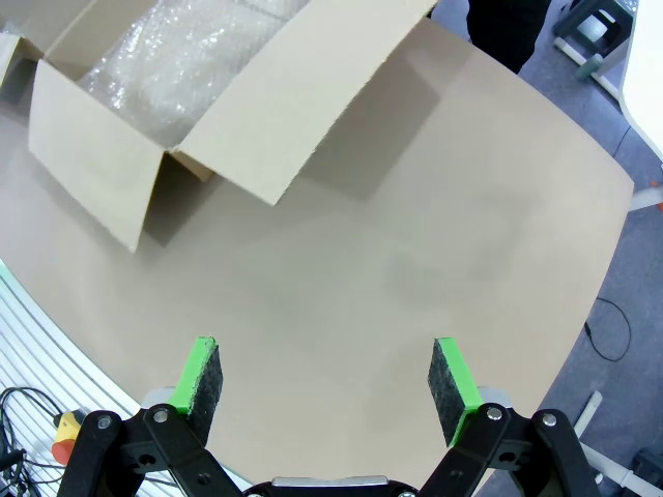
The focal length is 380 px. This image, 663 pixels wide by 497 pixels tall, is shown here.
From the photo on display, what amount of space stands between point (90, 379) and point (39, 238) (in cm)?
26.2

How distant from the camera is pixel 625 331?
1.206 meters

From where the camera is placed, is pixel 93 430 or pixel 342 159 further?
pixel 342 159

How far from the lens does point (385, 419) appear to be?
0.376 meters

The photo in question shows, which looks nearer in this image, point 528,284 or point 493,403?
point 493,403

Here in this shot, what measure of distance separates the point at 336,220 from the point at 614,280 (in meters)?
1.425

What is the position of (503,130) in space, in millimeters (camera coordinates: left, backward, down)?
(-209, -406, -152)

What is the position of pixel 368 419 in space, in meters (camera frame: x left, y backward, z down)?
(-0.039, -0.376, 0.177)

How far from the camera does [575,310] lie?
39.1 centimetres

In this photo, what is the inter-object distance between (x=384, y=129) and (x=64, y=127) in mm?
359

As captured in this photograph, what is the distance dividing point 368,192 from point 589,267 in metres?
0.300

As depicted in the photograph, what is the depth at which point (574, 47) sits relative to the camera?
127.1 centimetres

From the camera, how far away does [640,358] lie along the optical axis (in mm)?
1198

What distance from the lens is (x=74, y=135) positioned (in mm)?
314

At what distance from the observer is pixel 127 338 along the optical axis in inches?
14.85

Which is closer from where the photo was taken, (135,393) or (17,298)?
(135,393)

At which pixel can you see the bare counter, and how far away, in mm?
(436, 239), 394 mm

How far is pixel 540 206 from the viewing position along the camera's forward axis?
1.312ft
